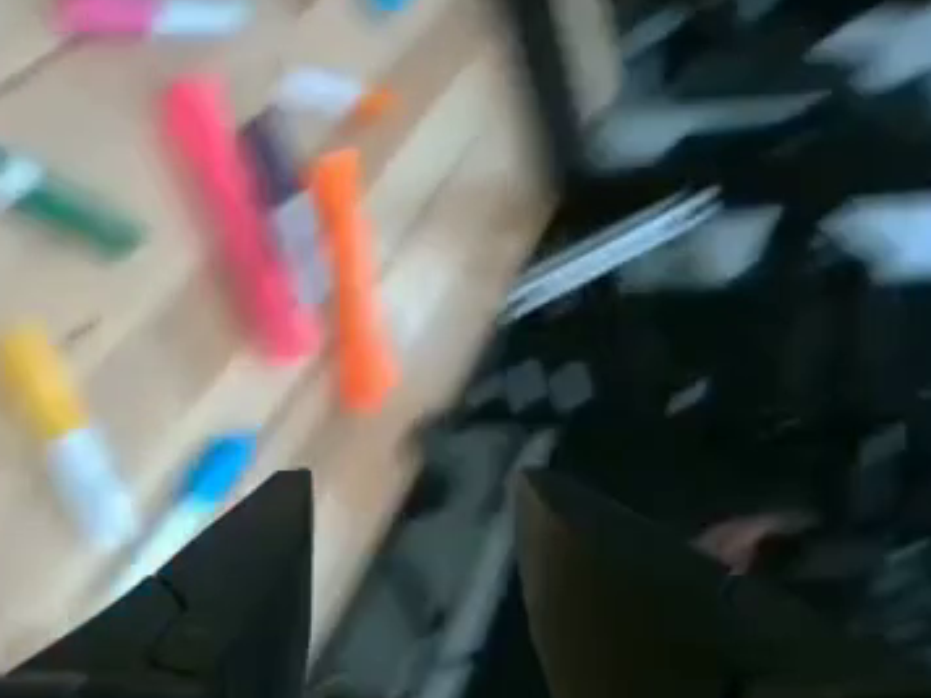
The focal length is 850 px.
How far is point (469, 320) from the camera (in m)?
0.52
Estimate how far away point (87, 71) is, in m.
0.28
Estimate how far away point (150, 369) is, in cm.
31.1
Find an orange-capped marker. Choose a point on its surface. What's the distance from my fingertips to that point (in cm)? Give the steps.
Where the fingertips would meet: pixel (423, 512), depth ≈ 11.0 cm
Orange-capped marker: pixel (336, 171), depth ≈ 38.0 cm
Forward = object depth - fingertip depth = 38.0 - 11.0 = 27.0 cm
Right of the fingertips ≈ -1.4 cm
Down from the fingertips ≈ -10.5 cm
Distance = √(forward² + right² + down²) = √(27.0² + (-1.4)² + (-10.5)²) = 29.0 cm
